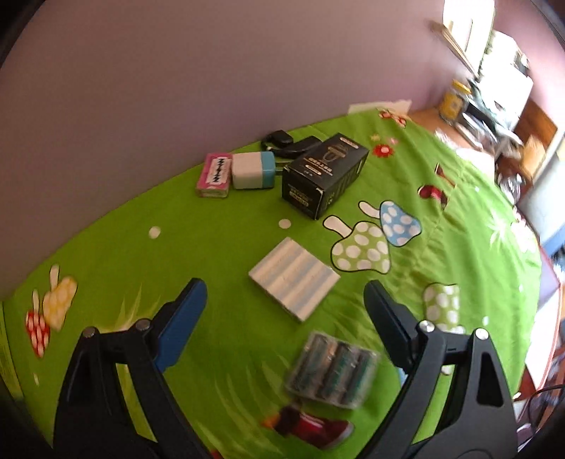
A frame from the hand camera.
- How long would a straight line from the spot at pixel 305,164 to the spot at pixel 402,82 be? Measure in mm. Leave out the unit.
= 383
- The spot at pixel 402,82 vs the spot at pixel 326,177: how much deeper into the scene is the first? Measure in mm. Leave out the unit.
= 178
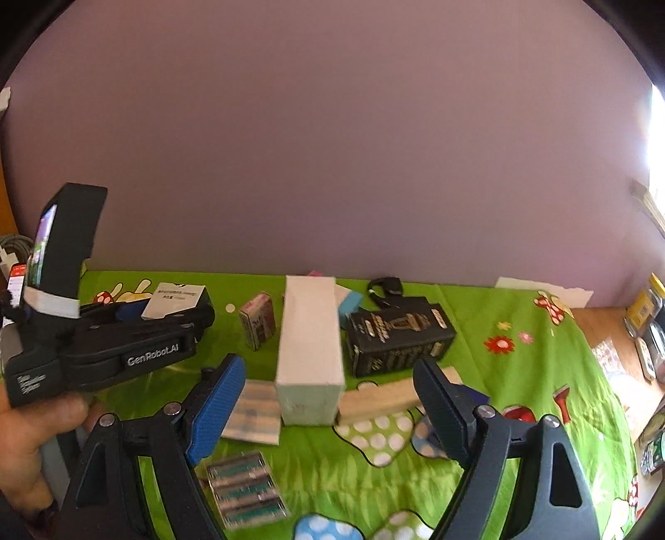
- How long would a straight line from the spot at pixel 442,279 to the spot at pixel 289,259 be? Measure in mm. Leave out the unit.
= 178
